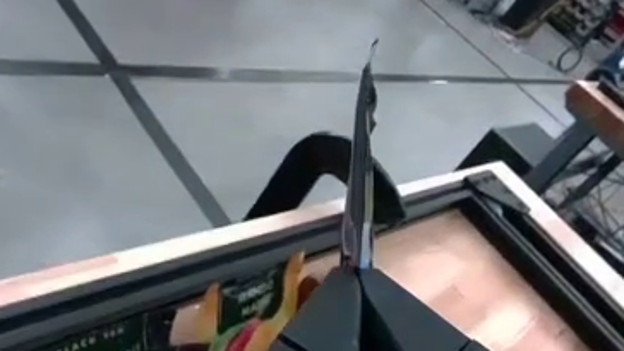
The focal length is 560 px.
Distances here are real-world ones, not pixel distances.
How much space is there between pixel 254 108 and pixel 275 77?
0.343m

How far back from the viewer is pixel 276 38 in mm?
2776

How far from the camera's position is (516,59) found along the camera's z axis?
4.779 m

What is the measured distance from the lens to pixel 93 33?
199.8 cm

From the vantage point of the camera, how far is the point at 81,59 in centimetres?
184.7

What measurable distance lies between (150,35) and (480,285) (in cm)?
200.5

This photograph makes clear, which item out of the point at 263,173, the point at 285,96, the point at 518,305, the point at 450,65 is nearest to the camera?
the point at 518,305

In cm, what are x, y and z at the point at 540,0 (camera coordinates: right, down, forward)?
(204.0, -155.5, 499.5)

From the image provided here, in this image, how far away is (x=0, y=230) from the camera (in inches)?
47.88

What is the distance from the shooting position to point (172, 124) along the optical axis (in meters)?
1.820

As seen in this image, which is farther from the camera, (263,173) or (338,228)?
(263,173)

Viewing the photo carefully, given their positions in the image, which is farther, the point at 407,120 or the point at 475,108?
the point at 475,108

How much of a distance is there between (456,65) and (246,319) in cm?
387.3

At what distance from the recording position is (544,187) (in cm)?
151.0

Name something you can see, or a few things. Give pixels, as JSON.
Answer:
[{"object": "sachet", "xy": [364, 146]}]

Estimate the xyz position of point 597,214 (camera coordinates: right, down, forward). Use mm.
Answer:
(1231, 171, 2374)

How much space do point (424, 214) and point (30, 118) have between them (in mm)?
1365

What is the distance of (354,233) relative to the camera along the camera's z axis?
11.6 cm
